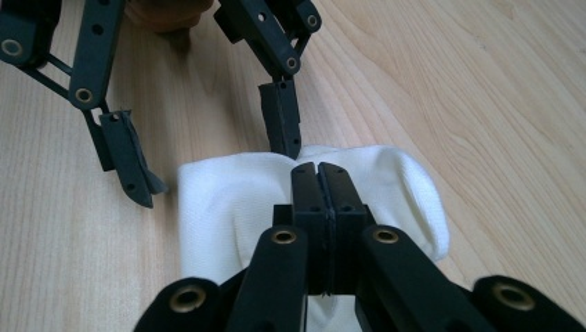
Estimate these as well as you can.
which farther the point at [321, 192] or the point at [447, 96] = The point at [447, 96]
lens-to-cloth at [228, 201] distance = 10.3 centimeters
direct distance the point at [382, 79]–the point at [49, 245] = 20.9 centimeters
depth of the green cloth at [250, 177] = Green cloth not visible
